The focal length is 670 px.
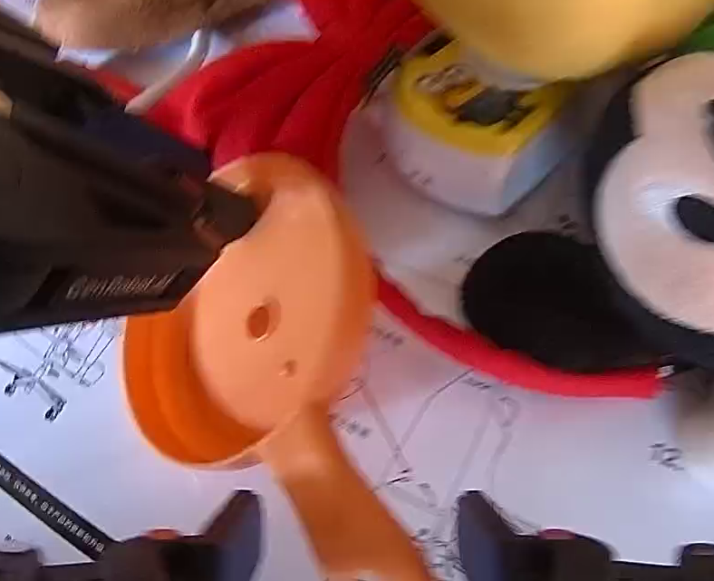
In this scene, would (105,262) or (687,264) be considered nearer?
(105,262)

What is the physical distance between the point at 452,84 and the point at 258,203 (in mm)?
86

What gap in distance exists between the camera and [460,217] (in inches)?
9.39

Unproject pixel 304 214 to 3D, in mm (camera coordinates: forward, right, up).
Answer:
(172, -13, 19)

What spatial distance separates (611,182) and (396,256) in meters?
0.085

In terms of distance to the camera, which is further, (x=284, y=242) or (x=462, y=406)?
(x=462, y=406)

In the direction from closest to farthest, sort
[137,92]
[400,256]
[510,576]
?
[510,576] → [400,256] → [137,92]

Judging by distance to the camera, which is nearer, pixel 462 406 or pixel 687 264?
pixel 687 264

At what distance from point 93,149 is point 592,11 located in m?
0.121

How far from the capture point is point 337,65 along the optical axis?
0.693ft

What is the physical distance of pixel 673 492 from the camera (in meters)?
0.182

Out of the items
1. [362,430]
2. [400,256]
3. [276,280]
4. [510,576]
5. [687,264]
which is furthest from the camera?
[400,256]

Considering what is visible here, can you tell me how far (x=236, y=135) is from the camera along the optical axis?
0.198 meters

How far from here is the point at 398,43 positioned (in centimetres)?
22.7

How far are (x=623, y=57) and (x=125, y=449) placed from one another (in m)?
0.192

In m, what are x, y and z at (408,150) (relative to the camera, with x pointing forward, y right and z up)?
(0.226, 0.017, 0.047)

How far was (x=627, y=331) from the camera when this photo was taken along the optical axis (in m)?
0.192

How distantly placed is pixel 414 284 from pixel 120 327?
4.14 inches

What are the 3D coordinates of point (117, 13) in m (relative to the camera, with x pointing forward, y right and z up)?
(0.277, -0.108, 0.128)

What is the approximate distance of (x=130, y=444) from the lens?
20.8cm

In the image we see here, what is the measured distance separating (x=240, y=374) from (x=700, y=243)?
119 mm

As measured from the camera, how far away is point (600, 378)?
0.189m

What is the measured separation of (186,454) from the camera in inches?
6.79
